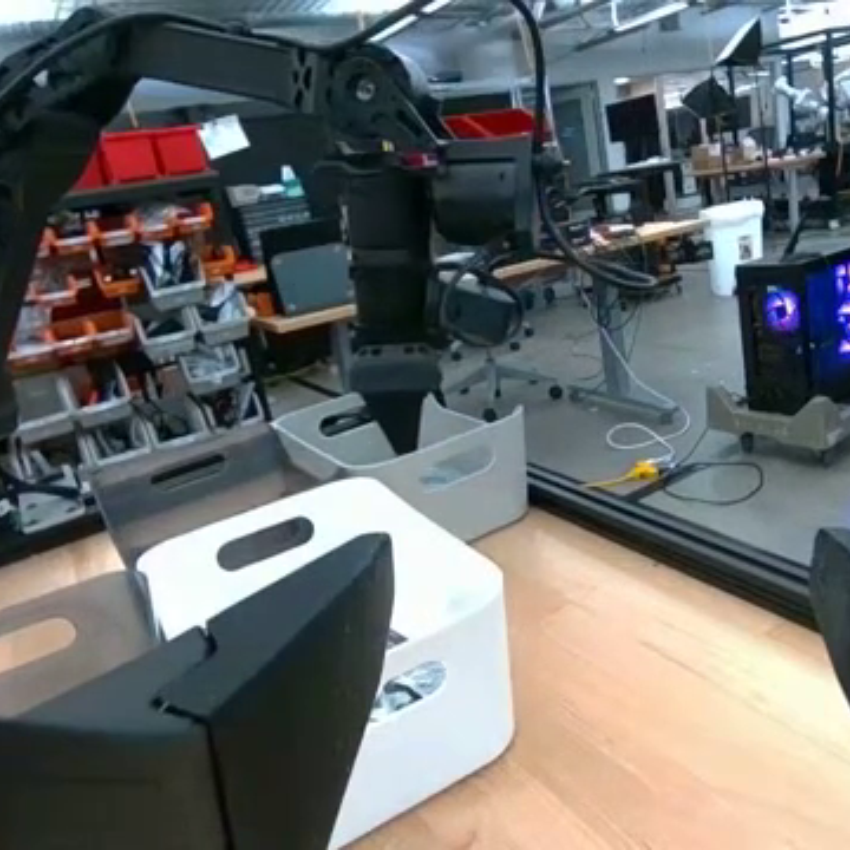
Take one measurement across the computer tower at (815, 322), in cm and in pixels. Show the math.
Physical size ~ 47.0 cm
Edge pixels: (809, 252), (823, 396)
Size in pixels = sqrt((823 - 809)**2 + (396 - 252)**2) = 145 px
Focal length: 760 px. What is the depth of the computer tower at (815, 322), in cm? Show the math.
Distance from the camera = focal length * physical size / size in pixels = 760 * 47.0 / 145 = 246.3 cm
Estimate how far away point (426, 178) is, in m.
0.51
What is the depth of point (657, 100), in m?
4.35
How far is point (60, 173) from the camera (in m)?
0.55
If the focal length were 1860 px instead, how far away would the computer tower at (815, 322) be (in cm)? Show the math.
Distance from the camera = focal length * physical size / size in pixels = 1860 * 47.0 / 145 = 602.9 cm
